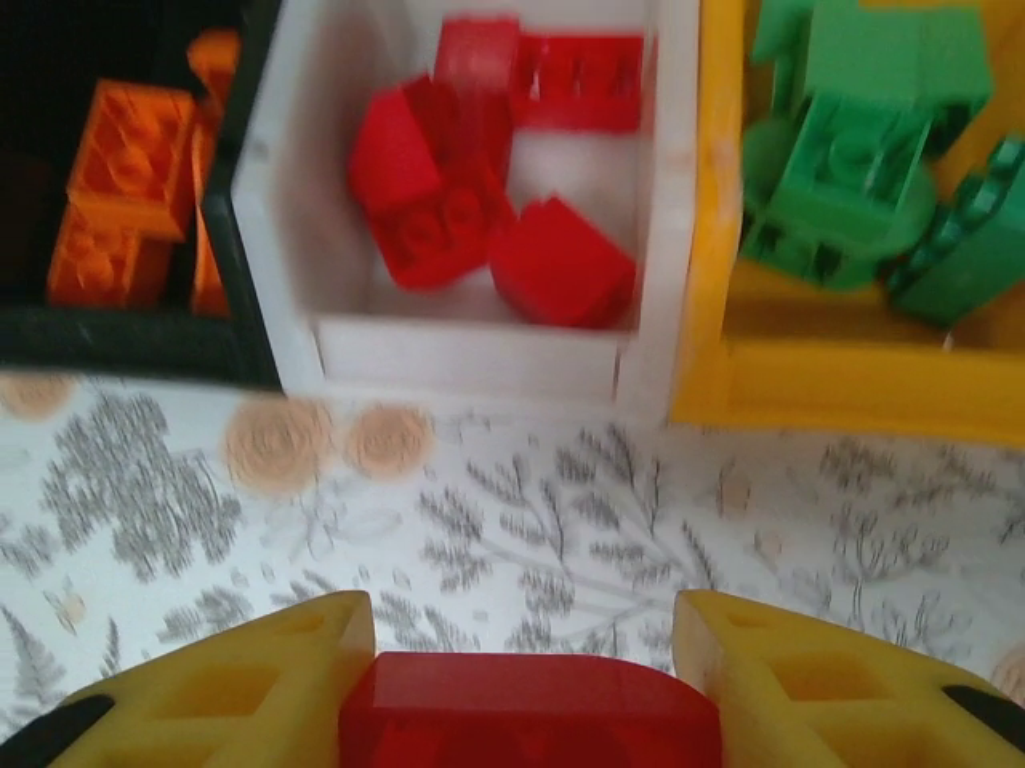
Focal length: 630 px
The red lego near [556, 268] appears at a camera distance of 0.198 m.
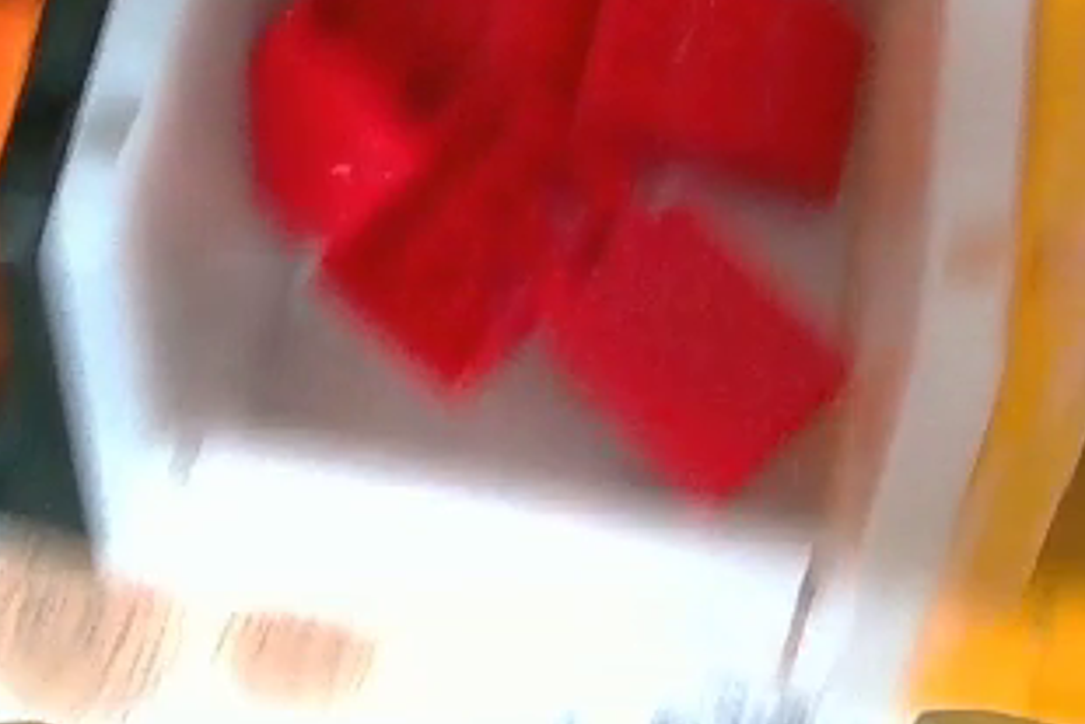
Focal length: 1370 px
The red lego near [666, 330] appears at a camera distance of 0.209 m.
